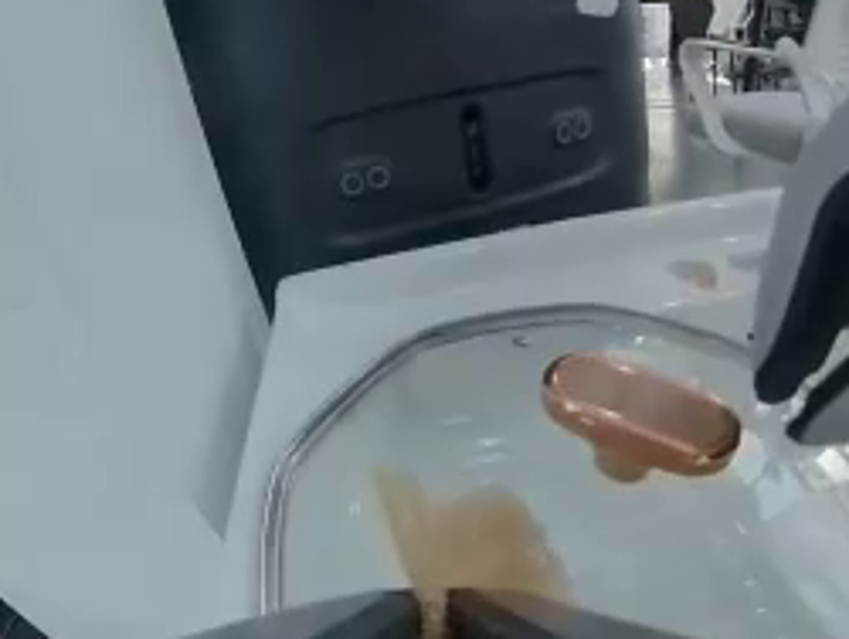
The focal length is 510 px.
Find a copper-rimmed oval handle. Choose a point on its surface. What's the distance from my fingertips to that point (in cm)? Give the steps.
Where the fingertips would meet: at (459, 562), depth ≈ 11.0 cm
Copper-rimmed oval handle: at (640, 416), depth ≈ 17.1 cm
Ahead = object depth - fingertip depth = 17.1 - 11.0 = 6.1 cm
Right of the fingertips ≈ 6.8 cm
Down from the fingertips ≈ -2.2 cm
Distance = √(ahead² + right² + down²) = √(6.1² + 6.8² + (-2.2)²) = 9.4 cm
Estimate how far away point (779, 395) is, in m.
0.166
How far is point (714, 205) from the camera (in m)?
0.411
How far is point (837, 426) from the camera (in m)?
0.140
